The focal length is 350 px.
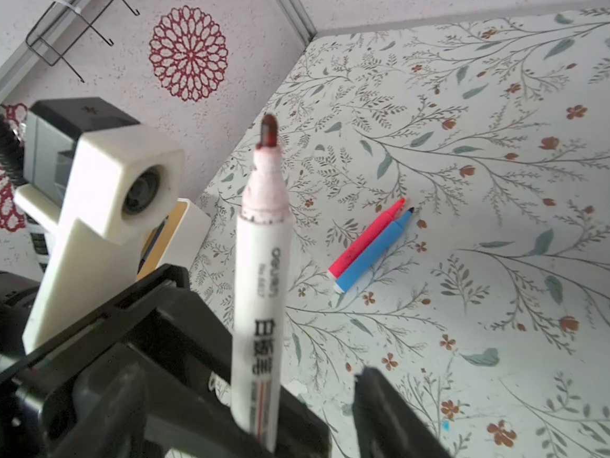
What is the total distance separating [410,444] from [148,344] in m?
0.10

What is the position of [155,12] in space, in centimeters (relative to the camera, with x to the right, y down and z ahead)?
(-27.7, -37.6, 58.1)

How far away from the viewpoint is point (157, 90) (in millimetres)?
633

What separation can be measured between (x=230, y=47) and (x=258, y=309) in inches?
28.82

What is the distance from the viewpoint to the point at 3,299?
0.15 metres

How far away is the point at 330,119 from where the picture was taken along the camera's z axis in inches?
23.06

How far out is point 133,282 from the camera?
0.505ft

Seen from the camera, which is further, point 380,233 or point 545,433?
point 380,233

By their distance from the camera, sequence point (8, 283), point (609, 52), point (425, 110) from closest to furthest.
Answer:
point (8, 283)
point (609, 52)
point (425, 110)

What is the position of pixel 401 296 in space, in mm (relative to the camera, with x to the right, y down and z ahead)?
(94, 62, 390)

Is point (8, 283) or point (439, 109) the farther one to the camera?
point (439, 109)

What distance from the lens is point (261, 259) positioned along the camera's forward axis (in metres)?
0.09

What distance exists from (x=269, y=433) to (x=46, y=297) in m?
0.09

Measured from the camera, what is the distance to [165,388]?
0.381 ft

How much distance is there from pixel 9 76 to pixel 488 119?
26.44 inches

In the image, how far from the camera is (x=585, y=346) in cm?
30.6

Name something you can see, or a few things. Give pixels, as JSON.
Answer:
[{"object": "wire rack", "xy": [95, 4]}]

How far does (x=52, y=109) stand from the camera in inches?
3.75
